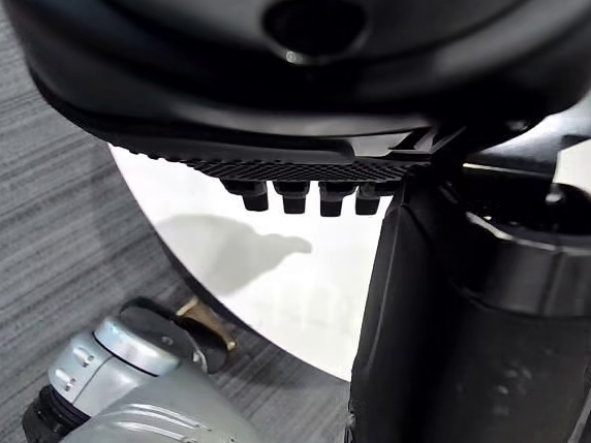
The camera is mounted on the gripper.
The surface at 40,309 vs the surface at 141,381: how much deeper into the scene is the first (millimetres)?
By about 327mm.
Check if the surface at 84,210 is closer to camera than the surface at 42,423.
No.
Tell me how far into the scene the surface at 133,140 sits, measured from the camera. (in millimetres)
Somewhere near 62mm.
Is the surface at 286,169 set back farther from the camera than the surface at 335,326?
No.
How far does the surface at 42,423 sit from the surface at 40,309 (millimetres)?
405mm or so.
